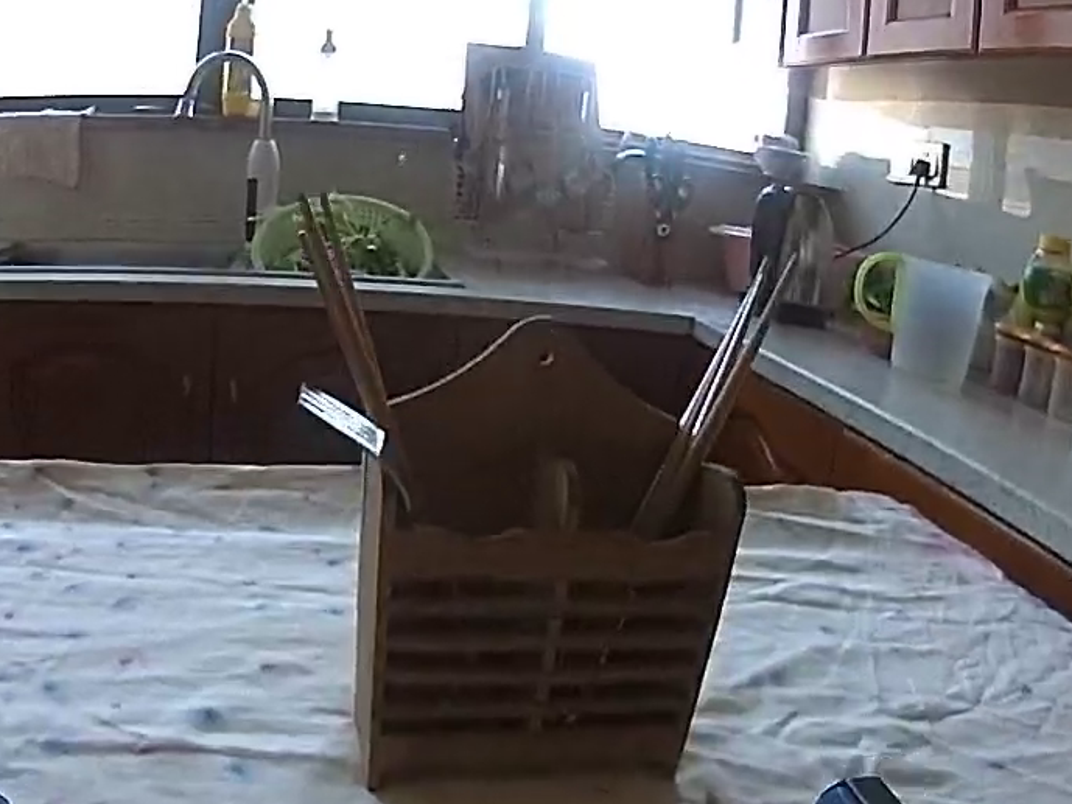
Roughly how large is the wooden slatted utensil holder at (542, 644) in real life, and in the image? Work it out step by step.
Real size ≈ 19.0 cm
Edges: (550, 322), (550, 770)
Apparent size = 770 - 322 = 448 px
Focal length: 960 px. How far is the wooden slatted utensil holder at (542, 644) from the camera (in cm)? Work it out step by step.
Distance from the camera = focal length · real size / apparent size = 960 · 19.0 / 448 = 40.7 cm
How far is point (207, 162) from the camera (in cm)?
175.0
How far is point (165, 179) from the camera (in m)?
1.754
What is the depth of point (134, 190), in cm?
175.6
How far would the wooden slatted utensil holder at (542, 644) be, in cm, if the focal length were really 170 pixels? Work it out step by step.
Distance from the camera = focal length · real size / apparent size = 170 · 19.0 / 448 = 7.2 cm
